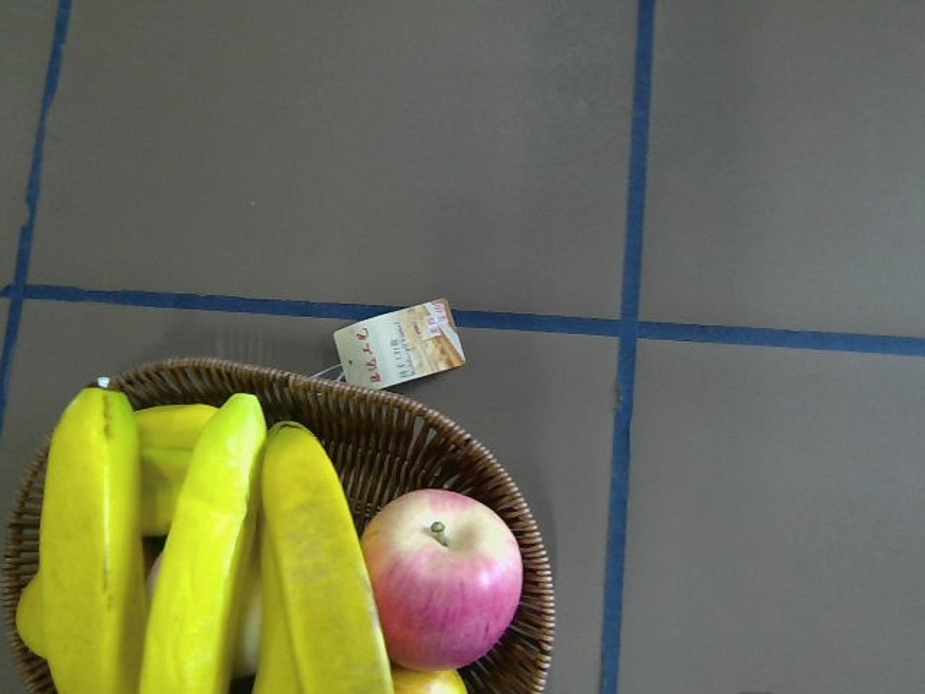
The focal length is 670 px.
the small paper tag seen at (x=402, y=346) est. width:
41 mm.
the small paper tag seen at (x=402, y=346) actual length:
71 mm.
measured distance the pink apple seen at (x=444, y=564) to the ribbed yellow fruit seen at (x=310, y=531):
63 mm.
